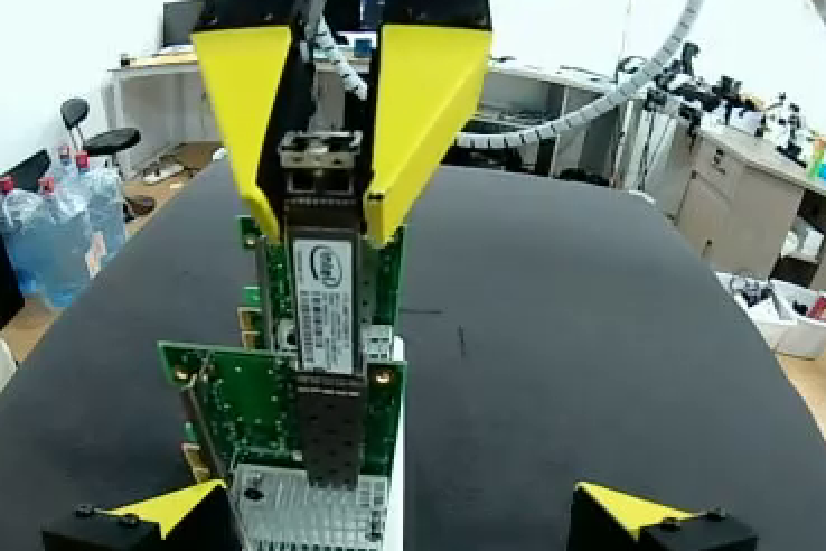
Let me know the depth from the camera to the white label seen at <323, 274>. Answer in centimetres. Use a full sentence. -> The estimated depth of the white label seen at <323, 274> from the camera is 9.4 centimetres.
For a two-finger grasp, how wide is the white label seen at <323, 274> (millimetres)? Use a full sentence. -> The real width of the white label seen at <323, 274> is roughly 12 millimetres.
